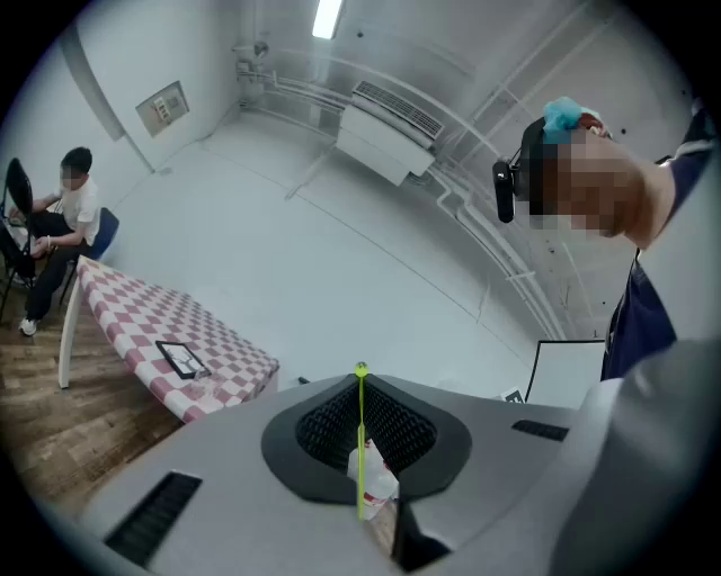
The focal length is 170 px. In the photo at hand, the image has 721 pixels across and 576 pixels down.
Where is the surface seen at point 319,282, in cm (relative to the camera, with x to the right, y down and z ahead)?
(-35.0, -5.0, 143.6)

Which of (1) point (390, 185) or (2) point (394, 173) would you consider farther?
(1) point (390, 185)

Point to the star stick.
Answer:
(361,450)

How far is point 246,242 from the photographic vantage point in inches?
52.37

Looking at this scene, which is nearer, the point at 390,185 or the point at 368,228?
the point at 368,228

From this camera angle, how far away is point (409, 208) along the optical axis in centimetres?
187.9

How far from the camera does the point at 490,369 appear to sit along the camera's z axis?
5.775ft

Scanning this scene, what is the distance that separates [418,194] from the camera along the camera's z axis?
6.494ft

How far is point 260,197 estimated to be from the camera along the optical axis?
1.44 meters

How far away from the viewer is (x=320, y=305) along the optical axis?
1.40 meters

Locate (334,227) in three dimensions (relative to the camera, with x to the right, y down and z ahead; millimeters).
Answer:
(-252, -591, 1577)

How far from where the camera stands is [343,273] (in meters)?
1.51

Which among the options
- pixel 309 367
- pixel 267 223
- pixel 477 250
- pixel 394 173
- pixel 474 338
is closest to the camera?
pixel 309 367

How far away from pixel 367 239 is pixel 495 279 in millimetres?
1952

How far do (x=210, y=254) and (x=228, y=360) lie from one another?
1.08 meters

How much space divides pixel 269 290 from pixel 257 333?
0.36 meters

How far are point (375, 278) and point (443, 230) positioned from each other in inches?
46.33

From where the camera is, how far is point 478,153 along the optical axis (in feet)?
4.33
